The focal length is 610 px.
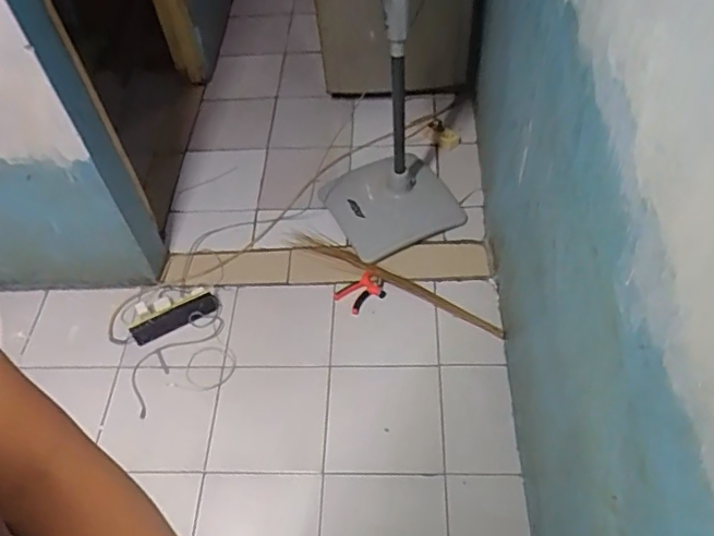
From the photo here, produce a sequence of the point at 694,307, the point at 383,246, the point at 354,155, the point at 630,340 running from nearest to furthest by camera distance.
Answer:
1. the point at 694,307
2. the point at 630,340
3. the point at 383,246
4. the point at 354,155

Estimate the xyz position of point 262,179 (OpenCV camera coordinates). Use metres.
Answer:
(-0.322, -0.300, 2.075)

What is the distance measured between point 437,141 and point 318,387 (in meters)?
1.007

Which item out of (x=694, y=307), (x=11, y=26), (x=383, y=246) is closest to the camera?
(x=694, y=307)

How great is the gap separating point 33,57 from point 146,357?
2.642ft

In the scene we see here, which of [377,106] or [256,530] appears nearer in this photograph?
[256,530]

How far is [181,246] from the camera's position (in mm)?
1981

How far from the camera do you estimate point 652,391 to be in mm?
711

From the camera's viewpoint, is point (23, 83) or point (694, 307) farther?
point (23, 83)

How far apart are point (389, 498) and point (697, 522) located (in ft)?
2.944

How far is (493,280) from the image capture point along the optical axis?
5.761 feet

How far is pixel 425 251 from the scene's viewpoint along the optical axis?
184.2 cm

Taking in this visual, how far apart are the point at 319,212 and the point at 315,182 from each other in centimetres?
14.1

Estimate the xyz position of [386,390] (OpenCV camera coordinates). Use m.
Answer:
(0.077, 0.322, 1.578)

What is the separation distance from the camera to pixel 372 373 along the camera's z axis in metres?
1.606

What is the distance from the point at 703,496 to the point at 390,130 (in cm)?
154.3

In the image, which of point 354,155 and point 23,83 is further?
point 354,155

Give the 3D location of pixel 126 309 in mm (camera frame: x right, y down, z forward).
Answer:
(-649, 119, 1716)

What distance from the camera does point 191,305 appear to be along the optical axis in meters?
1.733

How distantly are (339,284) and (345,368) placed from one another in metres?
0.271

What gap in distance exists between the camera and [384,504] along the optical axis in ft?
4.641

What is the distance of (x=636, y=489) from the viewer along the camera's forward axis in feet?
2.564

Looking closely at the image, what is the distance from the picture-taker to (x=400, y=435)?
1503mm
